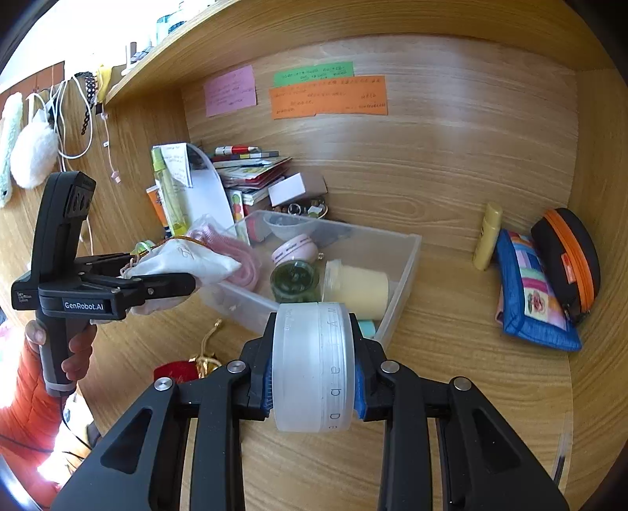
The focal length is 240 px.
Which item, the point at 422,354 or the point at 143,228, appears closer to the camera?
the point at 422,354

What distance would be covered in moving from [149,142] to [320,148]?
0.381 m

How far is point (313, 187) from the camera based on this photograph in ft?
1.253

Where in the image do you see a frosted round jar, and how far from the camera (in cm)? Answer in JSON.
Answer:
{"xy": [314, 365], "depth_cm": 8.2}

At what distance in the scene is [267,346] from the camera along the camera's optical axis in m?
0.093

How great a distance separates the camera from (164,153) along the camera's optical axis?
35.3 cm

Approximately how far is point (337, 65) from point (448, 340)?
40.6 centimetres

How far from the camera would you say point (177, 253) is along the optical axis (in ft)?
0.575

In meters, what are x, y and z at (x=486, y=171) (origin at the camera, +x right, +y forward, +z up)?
(0.259, 0.267, 0.132)

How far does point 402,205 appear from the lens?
0.370 metres

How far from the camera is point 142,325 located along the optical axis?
0.289 m

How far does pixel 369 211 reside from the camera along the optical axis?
1.327 feet

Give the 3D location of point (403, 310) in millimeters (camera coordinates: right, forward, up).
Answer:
(113, 275, -59)

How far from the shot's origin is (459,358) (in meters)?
0.207

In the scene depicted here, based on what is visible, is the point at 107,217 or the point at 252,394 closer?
the point at 252,394

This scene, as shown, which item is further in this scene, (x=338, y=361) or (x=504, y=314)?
(x=504, y=314)

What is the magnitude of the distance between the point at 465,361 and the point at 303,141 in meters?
0.406

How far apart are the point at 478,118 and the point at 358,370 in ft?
1.168
